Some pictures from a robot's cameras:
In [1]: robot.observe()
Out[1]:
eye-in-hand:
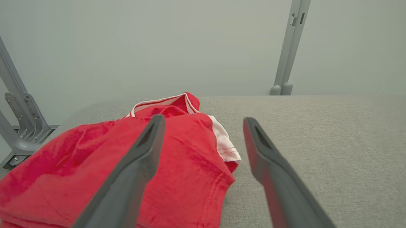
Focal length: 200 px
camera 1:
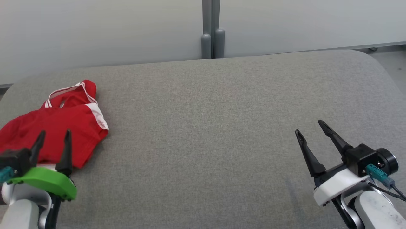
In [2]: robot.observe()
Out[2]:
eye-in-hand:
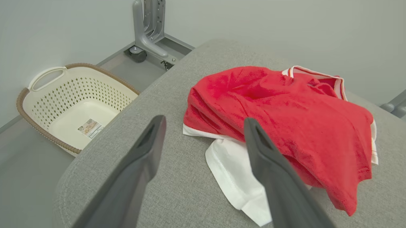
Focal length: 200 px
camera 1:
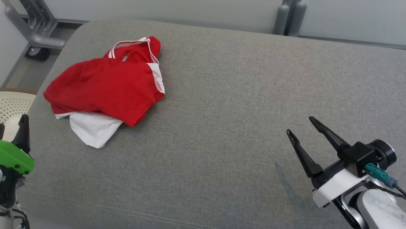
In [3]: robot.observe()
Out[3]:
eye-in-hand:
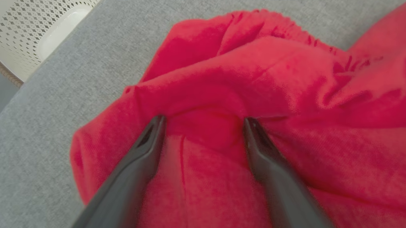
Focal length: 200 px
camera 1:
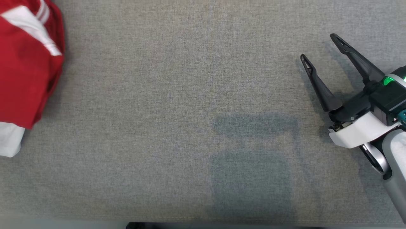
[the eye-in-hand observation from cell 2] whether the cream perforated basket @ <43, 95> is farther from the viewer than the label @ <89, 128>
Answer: No.
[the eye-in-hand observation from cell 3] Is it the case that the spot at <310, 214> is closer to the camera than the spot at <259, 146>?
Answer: Yes.
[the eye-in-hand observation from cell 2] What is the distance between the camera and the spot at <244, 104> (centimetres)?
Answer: 21.6cm.
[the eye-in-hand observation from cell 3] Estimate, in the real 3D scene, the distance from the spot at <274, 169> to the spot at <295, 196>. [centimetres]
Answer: 1.2cm.
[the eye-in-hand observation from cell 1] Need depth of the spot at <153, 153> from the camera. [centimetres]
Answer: 8.3cm.
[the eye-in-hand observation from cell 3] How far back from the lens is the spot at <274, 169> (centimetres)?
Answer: 7.8cm.
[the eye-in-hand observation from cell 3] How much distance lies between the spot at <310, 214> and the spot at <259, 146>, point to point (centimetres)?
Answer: 3.0cm.
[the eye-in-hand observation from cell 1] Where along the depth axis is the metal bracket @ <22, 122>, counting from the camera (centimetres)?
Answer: 71.4cm.
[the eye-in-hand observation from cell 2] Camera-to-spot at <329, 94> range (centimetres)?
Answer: 29.9cm.
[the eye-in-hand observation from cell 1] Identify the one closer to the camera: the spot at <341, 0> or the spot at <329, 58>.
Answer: The spot at <341, 0>.
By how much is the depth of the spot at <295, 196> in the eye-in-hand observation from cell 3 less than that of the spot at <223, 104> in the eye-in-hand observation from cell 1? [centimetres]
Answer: 33.5cm.
